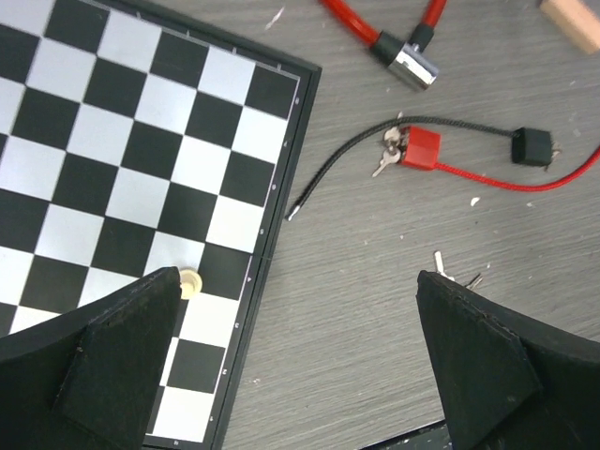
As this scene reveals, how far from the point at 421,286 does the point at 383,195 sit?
0.220 metres

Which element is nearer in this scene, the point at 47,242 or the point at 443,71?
the point at 47,242

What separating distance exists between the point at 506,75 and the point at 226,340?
0.357 meters

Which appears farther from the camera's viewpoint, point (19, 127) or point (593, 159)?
point (593, 159)

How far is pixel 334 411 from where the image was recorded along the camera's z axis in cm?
34.0

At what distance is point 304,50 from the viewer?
1.118ft

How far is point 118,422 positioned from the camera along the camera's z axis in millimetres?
99

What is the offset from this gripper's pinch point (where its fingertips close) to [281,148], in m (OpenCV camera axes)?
(-0.013, -0.078, 0.165)

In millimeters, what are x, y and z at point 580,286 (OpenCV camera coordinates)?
(286, 63, 405)

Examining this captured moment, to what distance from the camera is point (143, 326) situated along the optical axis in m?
0.114

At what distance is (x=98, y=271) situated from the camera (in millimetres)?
280

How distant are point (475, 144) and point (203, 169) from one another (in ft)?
0.827

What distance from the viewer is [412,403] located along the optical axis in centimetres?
35.8

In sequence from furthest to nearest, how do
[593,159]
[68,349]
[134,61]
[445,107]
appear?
[593,159] > [445,107] > [134,61] > [68,349]

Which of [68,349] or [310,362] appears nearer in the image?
[68,349]

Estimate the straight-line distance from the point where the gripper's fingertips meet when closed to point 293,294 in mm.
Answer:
189

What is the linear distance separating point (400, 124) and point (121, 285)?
265mm

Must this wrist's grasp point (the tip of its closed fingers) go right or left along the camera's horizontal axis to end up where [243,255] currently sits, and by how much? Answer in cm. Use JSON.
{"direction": "left", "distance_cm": 4.1}

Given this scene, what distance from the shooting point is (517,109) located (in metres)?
0.392

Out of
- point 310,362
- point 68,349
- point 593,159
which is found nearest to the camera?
point 68,349

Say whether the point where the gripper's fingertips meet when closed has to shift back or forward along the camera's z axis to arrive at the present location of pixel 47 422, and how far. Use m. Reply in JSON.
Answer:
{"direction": "back", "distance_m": 0.077}

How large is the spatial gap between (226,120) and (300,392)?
0.226 meters

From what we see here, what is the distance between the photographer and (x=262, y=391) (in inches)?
12.84

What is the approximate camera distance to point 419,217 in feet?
1.192

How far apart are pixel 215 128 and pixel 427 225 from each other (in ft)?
0.666

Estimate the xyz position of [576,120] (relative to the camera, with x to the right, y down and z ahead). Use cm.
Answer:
(28.4, -10.7, 40.9)

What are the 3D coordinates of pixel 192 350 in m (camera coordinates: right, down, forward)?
(-0.078, 0.091, 0.295)
